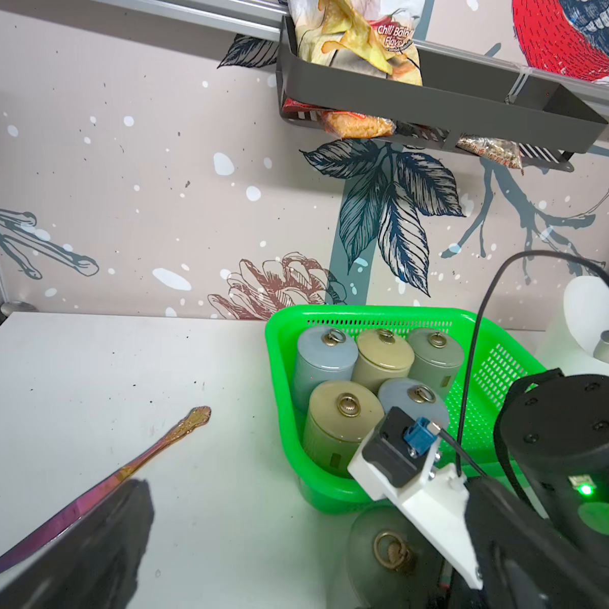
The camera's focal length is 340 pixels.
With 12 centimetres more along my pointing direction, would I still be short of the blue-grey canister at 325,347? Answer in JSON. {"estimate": true}
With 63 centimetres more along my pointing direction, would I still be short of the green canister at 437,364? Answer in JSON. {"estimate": false}
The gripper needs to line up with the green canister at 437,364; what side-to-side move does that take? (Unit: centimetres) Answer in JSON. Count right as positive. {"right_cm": 16.8}
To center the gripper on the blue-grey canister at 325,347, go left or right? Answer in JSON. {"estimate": "right"}
